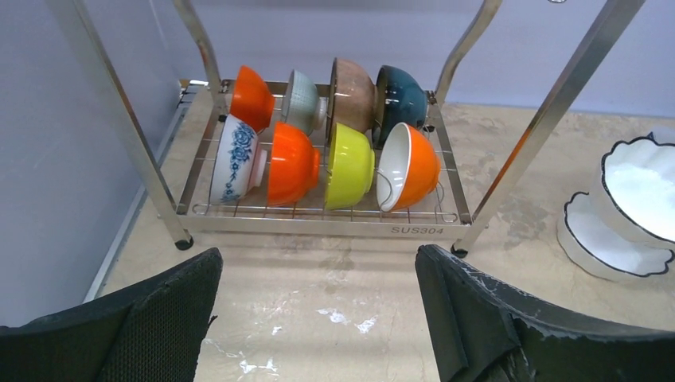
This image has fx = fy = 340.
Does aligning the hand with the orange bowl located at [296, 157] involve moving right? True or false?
false

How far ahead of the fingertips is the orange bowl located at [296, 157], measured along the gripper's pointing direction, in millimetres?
225 millimetres

